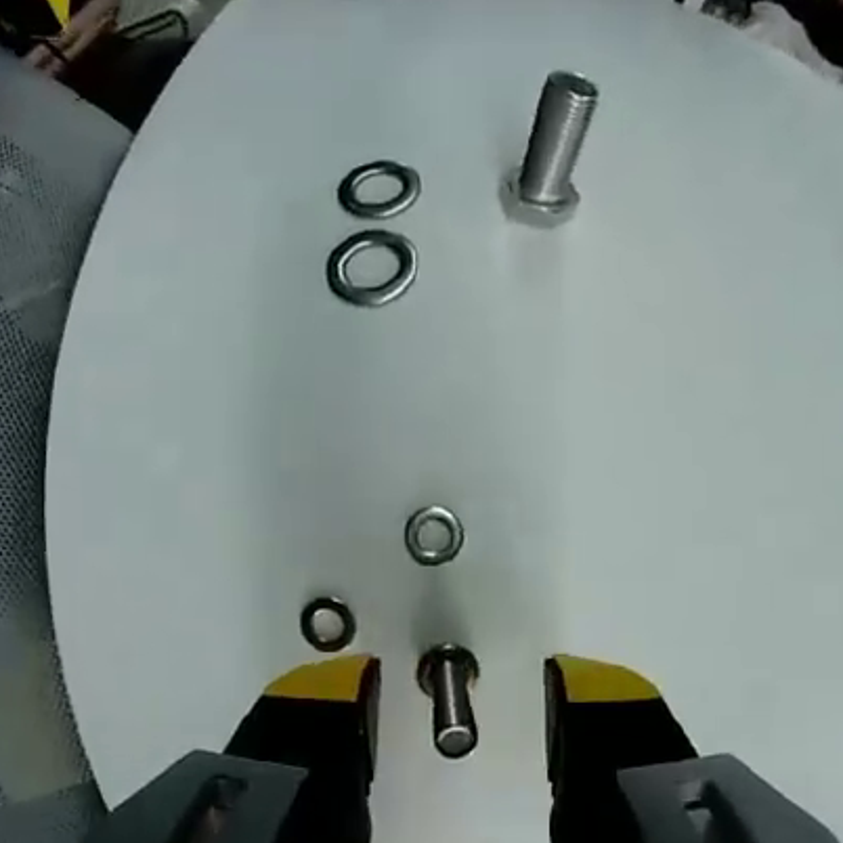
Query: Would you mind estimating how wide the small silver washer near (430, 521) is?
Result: 1.8 cm.
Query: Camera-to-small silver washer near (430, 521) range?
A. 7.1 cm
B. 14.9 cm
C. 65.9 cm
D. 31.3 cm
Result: B.
